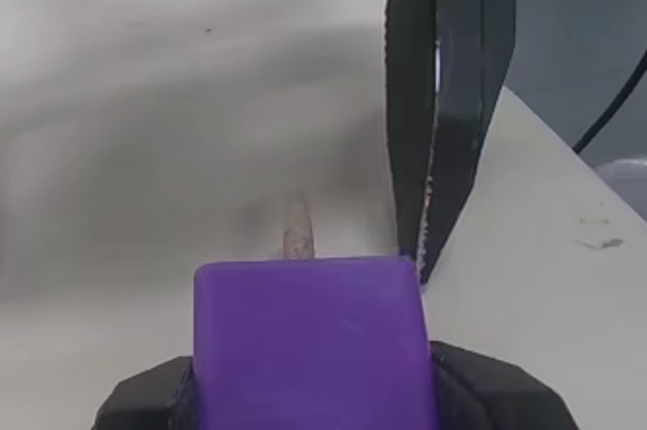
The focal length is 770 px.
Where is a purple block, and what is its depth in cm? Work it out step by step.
Location: (312, 355)
Edge pixels: (198, 411), (432, 401)
Apparent span = sqrt((432 - 198)**2 + (411 - 401)**2) = 234 px
Real span ~ 2.7 cm
Distance = focal length * real span / apparent span = 770 * 2.7 / 234 = 8.9 cm
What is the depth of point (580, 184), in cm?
14.4
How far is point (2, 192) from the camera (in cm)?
14.3
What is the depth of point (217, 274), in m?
0.097
